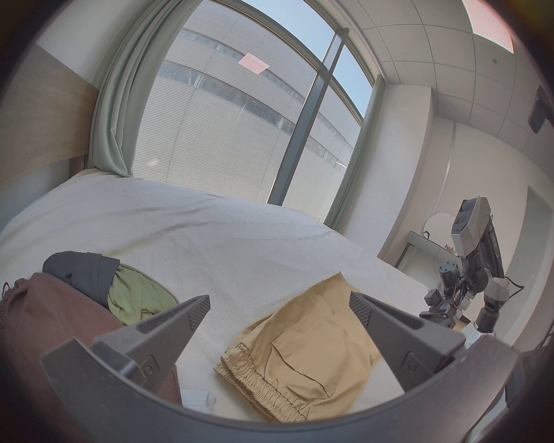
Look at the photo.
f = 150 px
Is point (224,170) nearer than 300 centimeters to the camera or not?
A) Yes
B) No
A) Yes
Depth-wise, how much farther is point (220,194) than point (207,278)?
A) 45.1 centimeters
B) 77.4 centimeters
B) 77.4 centimeters
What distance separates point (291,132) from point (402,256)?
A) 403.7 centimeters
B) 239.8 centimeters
B) 239.8 centimeters
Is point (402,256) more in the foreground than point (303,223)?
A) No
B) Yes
A) No
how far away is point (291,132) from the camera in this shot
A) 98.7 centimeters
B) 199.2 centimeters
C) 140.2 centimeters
C) 140.2 centimeters
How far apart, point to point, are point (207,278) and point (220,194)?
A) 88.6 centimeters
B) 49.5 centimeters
A) 88.6 centimeters
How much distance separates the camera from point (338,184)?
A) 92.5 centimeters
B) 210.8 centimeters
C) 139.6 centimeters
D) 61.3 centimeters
B) 210.8 centimeters
